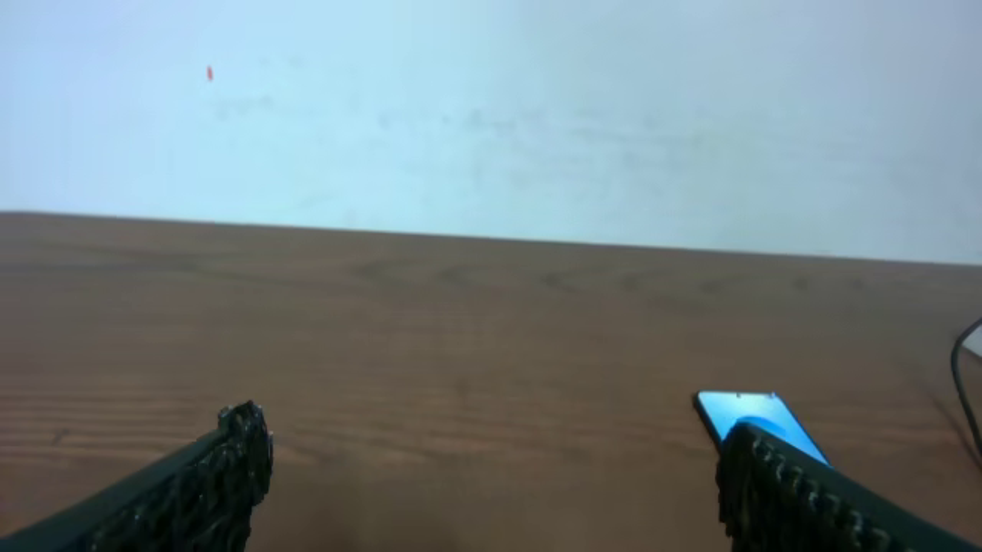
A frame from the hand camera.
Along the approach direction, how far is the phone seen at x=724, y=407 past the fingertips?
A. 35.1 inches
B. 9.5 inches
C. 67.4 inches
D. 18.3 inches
B. 9.5 inches
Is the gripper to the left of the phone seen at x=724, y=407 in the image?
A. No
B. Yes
B. Yes
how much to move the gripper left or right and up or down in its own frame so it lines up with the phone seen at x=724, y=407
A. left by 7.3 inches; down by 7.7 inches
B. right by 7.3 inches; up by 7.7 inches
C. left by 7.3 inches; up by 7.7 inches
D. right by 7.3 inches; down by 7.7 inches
D. right by 7.3 inches; down by 7.7 inches
